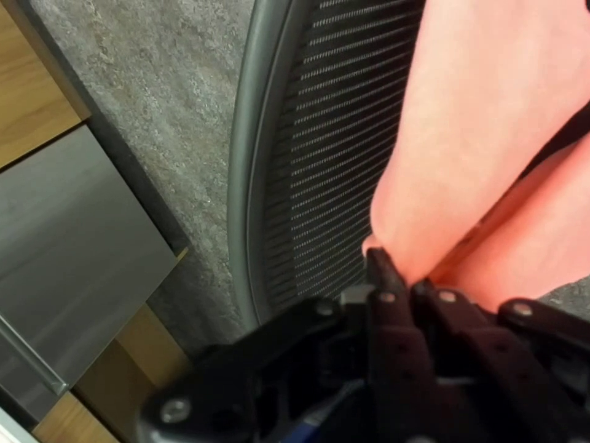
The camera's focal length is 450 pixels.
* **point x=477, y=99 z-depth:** 15.7 cm
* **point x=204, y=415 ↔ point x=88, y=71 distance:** 176.7 cm
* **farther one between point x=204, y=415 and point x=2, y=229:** point x=2, y=229
